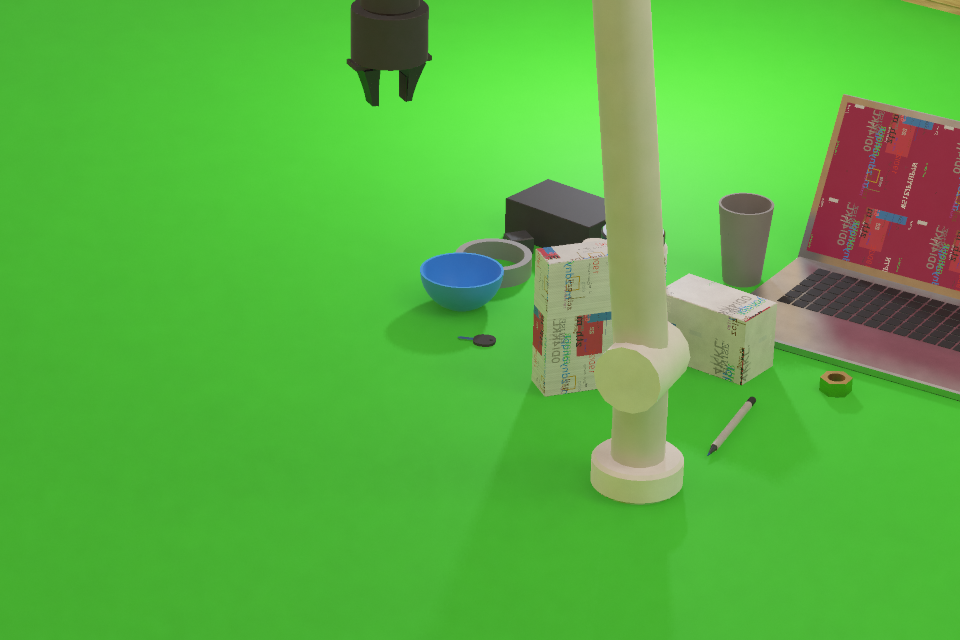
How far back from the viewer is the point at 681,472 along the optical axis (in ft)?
9.898

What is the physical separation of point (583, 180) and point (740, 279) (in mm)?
370

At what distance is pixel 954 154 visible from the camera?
3.460 m

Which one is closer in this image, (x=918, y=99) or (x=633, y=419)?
(x=633, y=419)

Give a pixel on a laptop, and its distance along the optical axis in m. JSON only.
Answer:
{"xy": [880, 252], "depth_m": 3.494}

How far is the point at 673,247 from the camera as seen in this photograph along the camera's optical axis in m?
3.590

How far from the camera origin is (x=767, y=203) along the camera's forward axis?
3.479 meters

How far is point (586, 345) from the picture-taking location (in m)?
3.207

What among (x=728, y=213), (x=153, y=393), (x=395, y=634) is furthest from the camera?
(x=728, y=213)

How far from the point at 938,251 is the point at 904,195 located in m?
0.083

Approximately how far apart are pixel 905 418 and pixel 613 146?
552 millimetres

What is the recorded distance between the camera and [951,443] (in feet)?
10.296

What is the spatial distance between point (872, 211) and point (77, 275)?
974 millimetres

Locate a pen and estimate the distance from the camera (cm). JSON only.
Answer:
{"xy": [732, 425], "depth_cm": 314.9}

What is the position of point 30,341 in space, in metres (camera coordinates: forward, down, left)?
(3.318, 0.025, 0.521)

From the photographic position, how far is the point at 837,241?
138.64 inches

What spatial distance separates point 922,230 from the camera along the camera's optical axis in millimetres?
3471

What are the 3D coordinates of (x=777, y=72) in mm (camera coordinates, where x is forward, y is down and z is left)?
(4147, -359, -431)

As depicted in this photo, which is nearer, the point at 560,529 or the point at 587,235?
the point at 560,529
